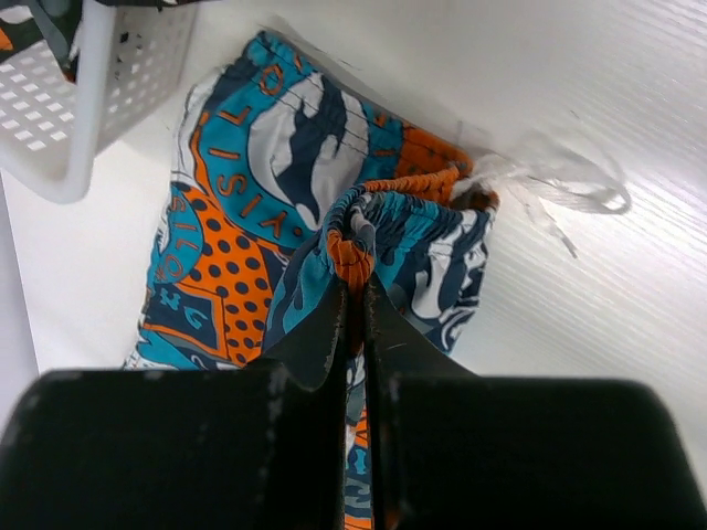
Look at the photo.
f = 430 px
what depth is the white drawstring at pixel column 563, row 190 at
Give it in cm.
24.2 centimeters.
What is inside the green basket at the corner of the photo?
The basket is white; it holds dark patterned fabric.
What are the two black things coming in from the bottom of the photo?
The gripper's jaws
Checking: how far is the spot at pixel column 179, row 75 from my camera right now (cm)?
30.4 centimeters.
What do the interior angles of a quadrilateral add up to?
The interior angles of a quadrilateral add up to 360 degrees.
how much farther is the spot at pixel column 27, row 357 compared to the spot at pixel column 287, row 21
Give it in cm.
30.1 centimeters.
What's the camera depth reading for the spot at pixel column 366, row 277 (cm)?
13.9 centimeters.
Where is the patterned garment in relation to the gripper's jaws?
Part of the garment is pinched between the tips of the gripper's jaws.
